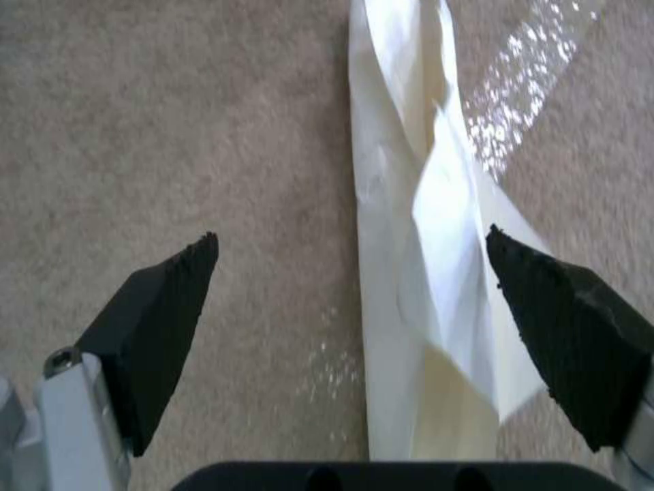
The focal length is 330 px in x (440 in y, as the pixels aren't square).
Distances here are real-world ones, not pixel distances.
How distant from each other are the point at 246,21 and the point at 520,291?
0.813ft

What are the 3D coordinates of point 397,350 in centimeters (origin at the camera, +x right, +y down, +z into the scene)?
(3.8, 4.2, 17.6)

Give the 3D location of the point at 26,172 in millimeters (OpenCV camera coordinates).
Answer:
(-197, -35, 217)

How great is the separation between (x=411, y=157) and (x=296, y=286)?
85mm

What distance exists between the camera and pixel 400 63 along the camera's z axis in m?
0.20

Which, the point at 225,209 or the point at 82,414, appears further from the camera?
the point at 225,209

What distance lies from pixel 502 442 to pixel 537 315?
0.309 feet

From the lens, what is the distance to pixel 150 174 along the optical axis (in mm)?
217

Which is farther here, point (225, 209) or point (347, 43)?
point (347, 43)

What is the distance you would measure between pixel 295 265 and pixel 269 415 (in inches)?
2.50

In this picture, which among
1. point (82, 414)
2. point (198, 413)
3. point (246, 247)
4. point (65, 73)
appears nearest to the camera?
point (82, 414)

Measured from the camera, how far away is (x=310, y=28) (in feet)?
0.85

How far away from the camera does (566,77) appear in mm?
241

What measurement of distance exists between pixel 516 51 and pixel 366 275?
184 mm

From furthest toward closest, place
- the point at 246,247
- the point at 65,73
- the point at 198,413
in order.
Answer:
the point at 65,73
the point at 246,247
the point at 198,413

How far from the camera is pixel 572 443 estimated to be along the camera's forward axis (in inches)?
6.46

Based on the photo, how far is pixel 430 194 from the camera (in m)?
0.12

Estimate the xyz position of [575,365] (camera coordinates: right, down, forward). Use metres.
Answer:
(0.064, 0.023, 0.084)

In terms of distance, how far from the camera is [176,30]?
0.26m

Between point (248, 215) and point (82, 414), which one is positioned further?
point (248, 215)

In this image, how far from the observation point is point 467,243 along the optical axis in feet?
0.38

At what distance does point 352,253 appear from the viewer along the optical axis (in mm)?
199

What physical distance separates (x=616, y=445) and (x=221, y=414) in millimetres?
156
